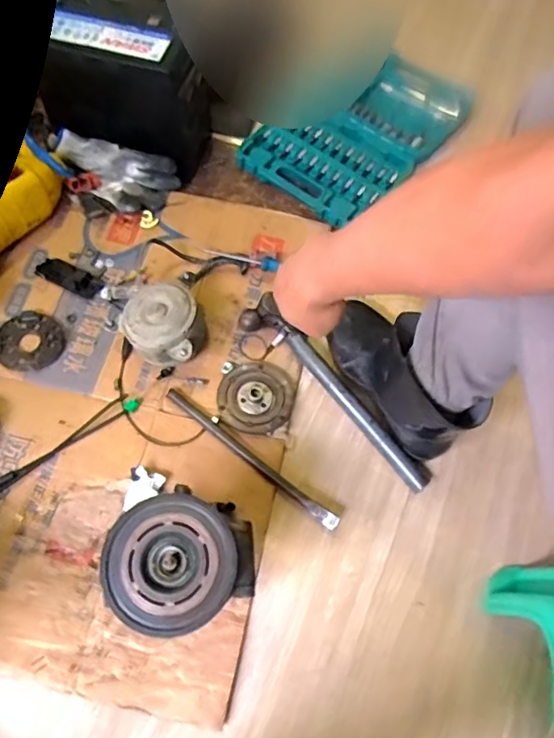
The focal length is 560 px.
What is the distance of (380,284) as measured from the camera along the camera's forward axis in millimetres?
393

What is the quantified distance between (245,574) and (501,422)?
1.322 feet

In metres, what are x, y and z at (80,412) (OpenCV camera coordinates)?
(-0.255, 0.056, 0.727)

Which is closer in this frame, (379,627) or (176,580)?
(176,580)

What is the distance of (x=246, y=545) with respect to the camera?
0.540m

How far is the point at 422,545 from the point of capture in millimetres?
689

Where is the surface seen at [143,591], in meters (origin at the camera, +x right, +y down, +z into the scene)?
(-0.112, 0.187, 0.470)

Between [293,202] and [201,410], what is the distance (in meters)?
0.384

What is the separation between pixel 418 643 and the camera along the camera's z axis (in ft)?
2.089

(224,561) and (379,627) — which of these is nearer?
(224,561)

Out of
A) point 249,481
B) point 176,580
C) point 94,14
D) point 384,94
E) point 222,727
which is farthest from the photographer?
point 384,94

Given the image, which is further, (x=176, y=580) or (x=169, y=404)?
(x=169, y=404)

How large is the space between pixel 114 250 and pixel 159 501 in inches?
18.66

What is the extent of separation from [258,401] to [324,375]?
9.3 centimetres

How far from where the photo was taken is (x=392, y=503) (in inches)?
27.76

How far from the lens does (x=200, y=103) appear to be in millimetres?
872

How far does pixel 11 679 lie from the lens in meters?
0.600

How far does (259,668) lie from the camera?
0.618 meters

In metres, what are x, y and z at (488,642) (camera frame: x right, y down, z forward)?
(0.248, 0.320, 0.657)

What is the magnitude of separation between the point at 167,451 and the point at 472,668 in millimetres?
434

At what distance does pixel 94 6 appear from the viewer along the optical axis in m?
0.777

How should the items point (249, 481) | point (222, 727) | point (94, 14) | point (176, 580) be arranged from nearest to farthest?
point (176, 580), point (222, 727), point (249, 481), point (94, 14)

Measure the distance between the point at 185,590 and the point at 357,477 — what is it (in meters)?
0.309
